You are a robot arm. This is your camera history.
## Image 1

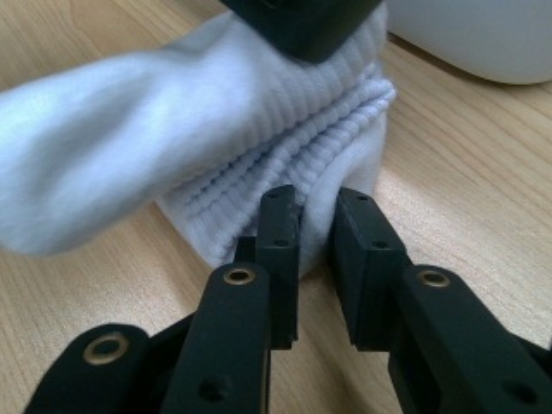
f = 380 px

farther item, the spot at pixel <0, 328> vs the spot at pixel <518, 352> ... spot at pixel <0, 328>
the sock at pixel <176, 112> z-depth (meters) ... 0.079
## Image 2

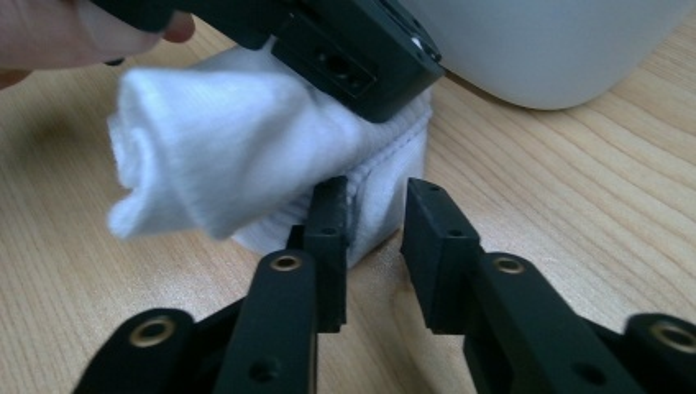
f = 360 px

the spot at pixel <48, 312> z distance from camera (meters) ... 0.111
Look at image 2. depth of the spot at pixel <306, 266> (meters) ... 0.066
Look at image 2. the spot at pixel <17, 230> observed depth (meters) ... 0.126
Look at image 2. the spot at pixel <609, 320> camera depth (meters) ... 0.098
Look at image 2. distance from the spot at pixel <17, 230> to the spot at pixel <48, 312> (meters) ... 0.037
